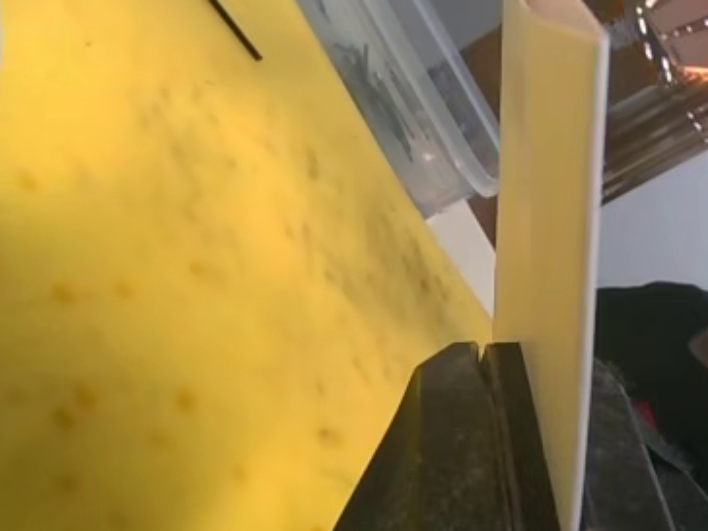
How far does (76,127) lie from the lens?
20.5cm

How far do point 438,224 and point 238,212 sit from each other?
30.9 cm

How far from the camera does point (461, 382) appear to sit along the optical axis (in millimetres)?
76

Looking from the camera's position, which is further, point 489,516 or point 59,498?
point 59,498

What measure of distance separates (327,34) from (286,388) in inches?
11.86

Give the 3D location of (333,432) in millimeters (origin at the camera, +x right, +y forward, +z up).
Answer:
(-6, 236, -52)

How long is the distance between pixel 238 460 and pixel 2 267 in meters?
0.069

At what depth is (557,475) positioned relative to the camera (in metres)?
0.063

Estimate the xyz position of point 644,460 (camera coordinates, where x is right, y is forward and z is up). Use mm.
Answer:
(26, 66, -17)

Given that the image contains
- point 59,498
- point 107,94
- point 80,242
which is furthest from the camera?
point 107,94

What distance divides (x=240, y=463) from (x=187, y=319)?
39 mm

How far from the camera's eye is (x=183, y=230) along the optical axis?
221 mm

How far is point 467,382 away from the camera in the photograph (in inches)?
3.00

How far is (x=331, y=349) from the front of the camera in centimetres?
26.1

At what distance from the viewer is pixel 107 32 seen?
0.795 feet

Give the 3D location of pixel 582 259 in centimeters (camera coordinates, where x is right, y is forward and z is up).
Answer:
(1.8, 5.9, 0.0)

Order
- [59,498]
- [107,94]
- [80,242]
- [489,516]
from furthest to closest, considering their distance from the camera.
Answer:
[107,94]
[80,242]
[59,498]
[489,516]

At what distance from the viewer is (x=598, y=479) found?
63 mm

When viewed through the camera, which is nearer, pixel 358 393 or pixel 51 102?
pixel 51 102

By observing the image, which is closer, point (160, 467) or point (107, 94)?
point (160, 467)

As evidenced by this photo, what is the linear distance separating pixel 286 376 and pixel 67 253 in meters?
0.076

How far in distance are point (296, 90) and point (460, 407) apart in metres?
0.301

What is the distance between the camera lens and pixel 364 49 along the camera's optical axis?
18.61 inches
